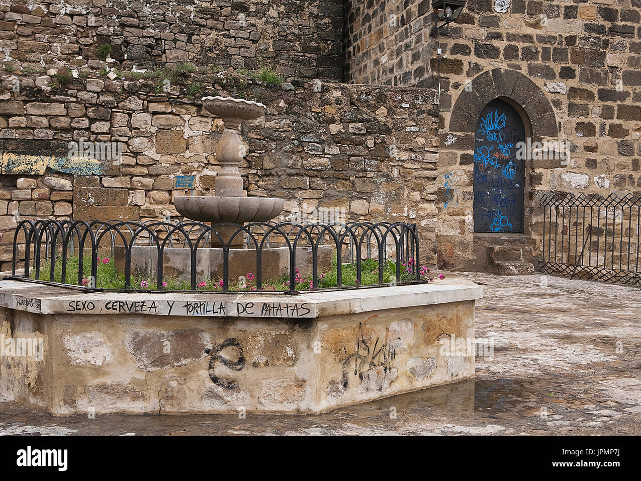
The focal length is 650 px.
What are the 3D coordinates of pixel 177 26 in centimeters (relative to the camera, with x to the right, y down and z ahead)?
(-248, -371, 1137)

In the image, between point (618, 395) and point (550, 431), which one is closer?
point (550, 431)

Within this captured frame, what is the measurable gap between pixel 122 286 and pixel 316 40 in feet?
29.5

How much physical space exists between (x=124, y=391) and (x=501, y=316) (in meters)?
4.24

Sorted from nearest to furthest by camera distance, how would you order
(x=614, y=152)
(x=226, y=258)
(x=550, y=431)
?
(x=550, y=431)
(x=226, y=258)
(x=614, y=152)

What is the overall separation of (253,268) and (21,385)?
1.60 meters

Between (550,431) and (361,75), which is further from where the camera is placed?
(361,75)

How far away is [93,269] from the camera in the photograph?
4.04m

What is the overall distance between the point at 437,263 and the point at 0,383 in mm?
6785

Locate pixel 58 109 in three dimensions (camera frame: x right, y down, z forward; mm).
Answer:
(-3216, -1605, 8012)

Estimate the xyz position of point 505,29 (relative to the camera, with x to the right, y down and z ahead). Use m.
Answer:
(2.80, -3.21, 9.96)

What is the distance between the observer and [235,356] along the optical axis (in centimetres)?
376

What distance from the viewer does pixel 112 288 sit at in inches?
163

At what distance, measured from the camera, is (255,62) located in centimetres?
1185

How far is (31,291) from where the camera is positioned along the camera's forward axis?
407 centimetres

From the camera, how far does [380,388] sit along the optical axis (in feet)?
13.4

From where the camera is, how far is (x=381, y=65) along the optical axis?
36.8ft

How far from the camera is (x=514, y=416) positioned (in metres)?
3.66

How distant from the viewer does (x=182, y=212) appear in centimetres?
484

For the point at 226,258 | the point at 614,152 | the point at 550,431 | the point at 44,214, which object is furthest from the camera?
the point at 614,152

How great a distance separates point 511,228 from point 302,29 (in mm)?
5239

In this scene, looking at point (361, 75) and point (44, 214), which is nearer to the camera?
point (44, 214)

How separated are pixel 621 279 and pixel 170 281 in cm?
807
